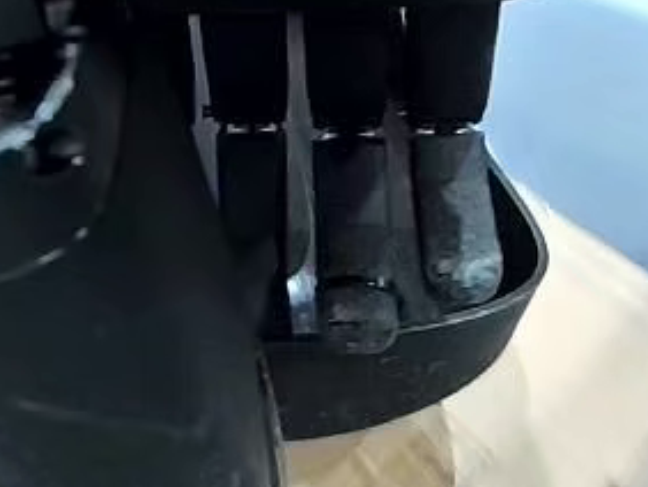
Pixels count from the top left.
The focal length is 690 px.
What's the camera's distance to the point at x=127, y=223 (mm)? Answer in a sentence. It's roughly 66 mm from the lens.
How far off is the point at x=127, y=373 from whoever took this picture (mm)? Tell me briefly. 73 mm, roughly.
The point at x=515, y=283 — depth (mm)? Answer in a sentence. The depth is 120 mm.
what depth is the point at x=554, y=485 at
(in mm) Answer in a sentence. That's 230 mm.
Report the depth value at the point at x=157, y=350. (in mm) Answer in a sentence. The point at x=157, y=350 sits about 72 mm away.
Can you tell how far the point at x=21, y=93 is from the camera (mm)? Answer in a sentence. It's about 59 mm away.
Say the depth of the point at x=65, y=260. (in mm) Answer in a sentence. It's 64 mm away.
